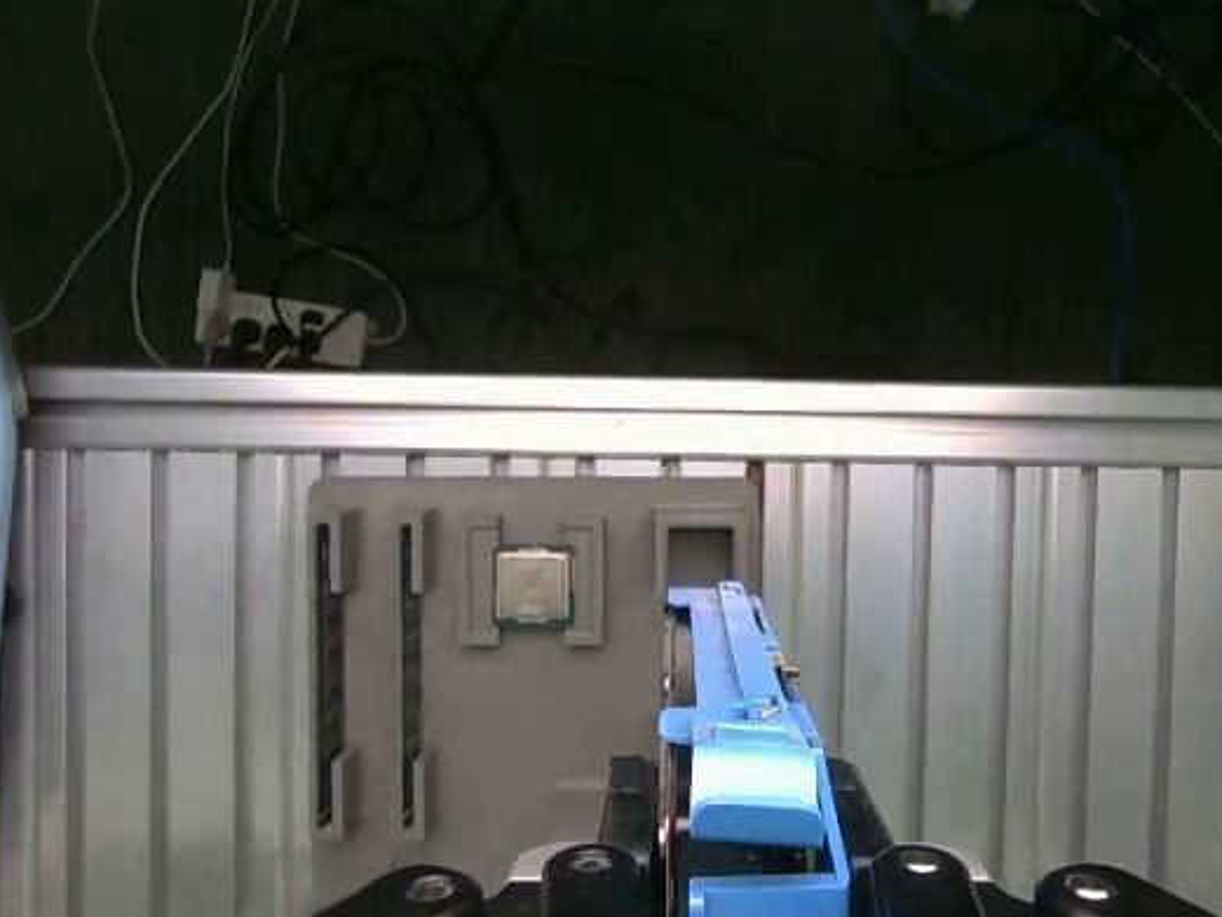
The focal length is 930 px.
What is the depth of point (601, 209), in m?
1.257
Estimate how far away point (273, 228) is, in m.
1.257
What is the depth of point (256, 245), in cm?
125.8
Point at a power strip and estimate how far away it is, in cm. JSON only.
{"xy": [226, 310], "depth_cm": 122.9}
